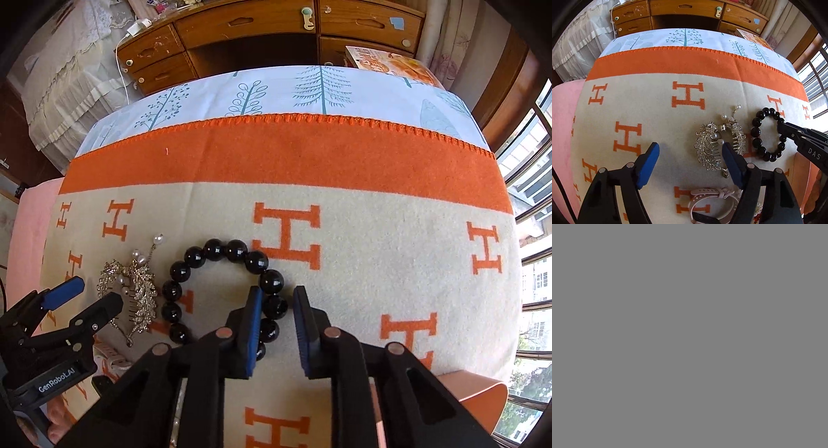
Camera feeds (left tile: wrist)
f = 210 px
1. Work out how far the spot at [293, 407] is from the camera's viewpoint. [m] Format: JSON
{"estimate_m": 0.107}
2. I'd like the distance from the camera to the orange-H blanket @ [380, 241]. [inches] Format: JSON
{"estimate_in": 5.1}
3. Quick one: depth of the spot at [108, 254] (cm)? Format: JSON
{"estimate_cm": 16.1}
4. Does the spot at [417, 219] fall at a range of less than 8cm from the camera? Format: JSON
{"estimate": false}
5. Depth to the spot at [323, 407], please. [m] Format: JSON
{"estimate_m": 0.104}
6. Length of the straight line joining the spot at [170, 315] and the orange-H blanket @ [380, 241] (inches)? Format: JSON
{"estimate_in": 6.0}
